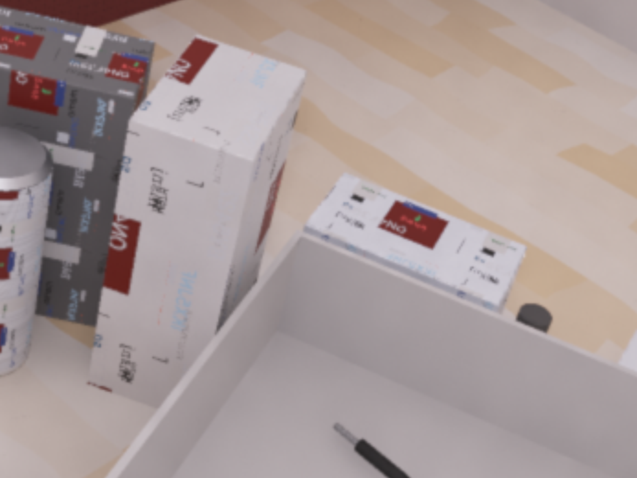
Depth reading at the box at (191, 214), in centimetres?
Answer:
68.2
Between the surface at (98, 230) and the box at (191, 214), what's the distance, in centimetres?
Answer:
9.8
The surface at (270, 26) and the surface at (98, 230): which one is nearer to the camera?
Answer:
surface at (98, 230)
Estimate the camera's range to the surface at (461, 298). Report lengths in centimetres.
Answer:
77.2
How far apart, point to point, are the surface at (153, 361) and the surface at (270, 26), in centimetres?
Answer:
46.3
the depth at the surface at (162, 182), in centimetres?
Answer:
67.6
